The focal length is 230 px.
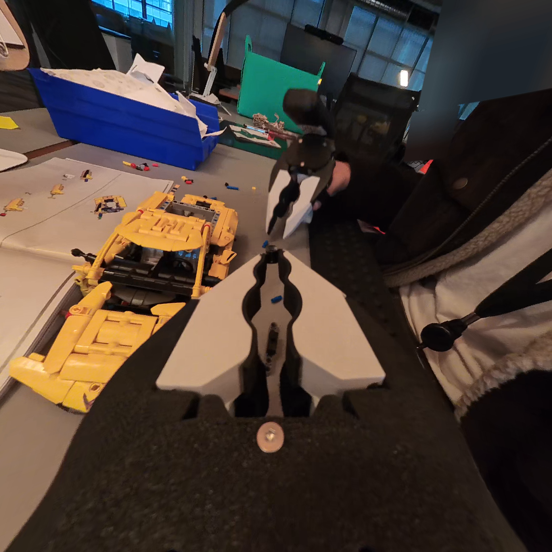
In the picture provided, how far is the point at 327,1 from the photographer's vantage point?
195.04 inches

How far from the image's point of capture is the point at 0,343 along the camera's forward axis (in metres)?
0.159

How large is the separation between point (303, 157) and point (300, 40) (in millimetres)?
6613

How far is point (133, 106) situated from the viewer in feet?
1.385

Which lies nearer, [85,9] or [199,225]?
[199,225]

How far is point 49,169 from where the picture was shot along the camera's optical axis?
362 mm

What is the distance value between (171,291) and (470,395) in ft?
0.961

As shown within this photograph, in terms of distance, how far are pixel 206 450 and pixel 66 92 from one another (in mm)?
621

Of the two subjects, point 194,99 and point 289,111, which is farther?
point 194,99

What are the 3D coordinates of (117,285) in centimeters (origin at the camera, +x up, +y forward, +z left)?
(-0.7, 18.5, 12.7)

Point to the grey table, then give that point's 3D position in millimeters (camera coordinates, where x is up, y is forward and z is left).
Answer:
(245,176), at (245, 570, 76)

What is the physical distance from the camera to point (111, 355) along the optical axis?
14.9 centimetres

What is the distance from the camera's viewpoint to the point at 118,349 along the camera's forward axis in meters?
0.152

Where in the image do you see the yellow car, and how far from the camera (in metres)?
[143,268], 0.203 metres

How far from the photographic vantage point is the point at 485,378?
207 millimetres

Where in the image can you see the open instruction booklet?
[38, 215]

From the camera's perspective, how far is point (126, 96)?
459 millimetres

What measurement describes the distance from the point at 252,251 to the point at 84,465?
30.1 cm

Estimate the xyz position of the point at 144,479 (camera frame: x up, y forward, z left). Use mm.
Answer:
(-38, 44, 25)

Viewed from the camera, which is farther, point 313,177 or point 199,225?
point 313,177
